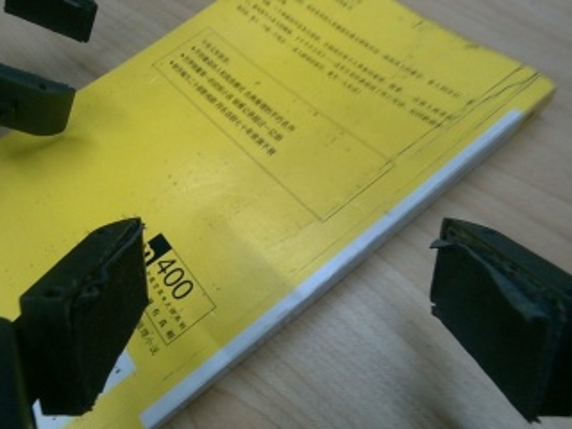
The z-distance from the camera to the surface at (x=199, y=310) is 12.5 cm.
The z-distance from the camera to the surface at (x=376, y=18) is 18.1 cm.
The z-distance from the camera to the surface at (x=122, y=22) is 24.1 cm.
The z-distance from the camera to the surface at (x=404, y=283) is 13.3 cm.
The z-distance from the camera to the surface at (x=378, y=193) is 13.7 cm.
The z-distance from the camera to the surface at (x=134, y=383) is 11.5 cm.
